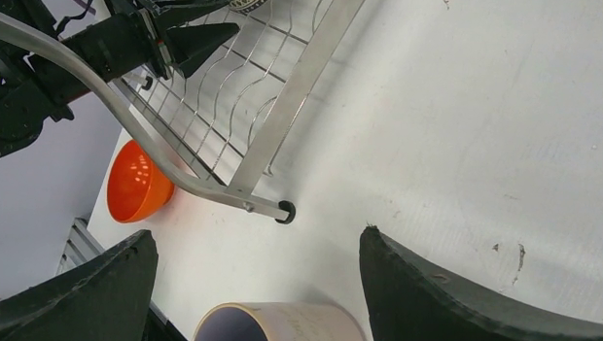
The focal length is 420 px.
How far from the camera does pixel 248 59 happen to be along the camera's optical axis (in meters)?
0.52

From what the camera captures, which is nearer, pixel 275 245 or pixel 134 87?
pixel 275 245

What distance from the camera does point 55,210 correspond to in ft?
2.30

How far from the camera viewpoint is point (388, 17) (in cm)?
40.8

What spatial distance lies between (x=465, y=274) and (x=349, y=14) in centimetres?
23.0

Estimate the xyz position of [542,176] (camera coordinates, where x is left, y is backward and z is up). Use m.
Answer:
(-0.162, -0.300, -0.004)

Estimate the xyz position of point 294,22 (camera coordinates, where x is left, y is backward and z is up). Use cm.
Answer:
(1.0, -48.6, 16.8)

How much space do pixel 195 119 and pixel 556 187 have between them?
42.2 cm

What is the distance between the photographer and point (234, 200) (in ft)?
1.17

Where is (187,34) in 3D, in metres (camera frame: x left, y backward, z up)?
(0.115, -0.416, 0.136)

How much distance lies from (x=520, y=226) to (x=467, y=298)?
241 mm

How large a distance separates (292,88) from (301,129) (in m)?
0.08

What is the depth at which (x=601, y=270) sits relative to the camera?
0.878 ft

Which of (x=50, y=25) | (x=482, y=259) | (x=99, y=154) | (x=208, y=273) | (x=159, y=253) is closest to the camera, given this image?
(x=482, y=259)

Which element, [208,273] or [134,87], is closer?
[208,273]

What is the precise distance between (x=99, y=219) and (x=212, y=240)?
296mm

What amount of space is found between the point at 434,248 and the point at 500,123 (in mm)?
104

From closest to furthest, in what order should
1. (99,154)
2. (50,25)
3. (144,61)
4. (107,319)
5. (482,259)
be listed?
(107,319), (482,259), (50,25), (144,61), (99,154)

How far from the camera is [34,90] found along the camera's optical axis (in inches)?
13.22

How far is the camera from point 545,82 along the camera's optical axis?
313 mm

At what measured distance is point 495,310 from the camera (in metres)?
0.08

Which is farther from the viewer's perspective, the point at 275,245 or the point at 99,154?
the point at 99,154

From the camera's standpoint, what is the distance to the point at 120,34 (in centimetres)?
38.8
